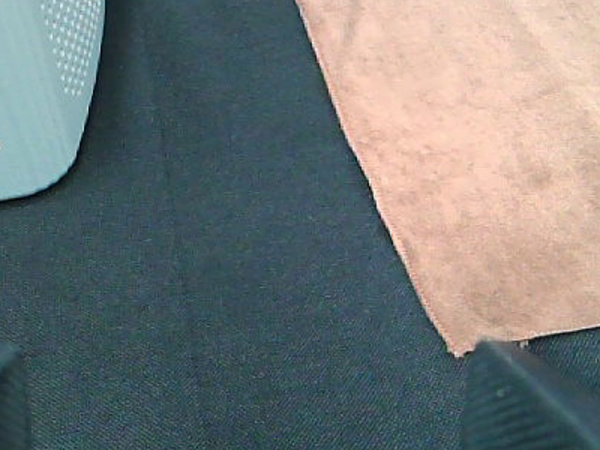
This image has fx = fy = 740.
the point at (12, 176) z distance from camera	43 centimeters
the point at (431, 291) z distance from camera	42 centimeters
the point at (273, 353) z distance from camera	39 centimeters
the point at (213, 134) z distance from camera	49 centimeters
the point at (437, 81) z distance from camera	53 centimeters
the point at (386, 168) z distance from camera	48 centimeters
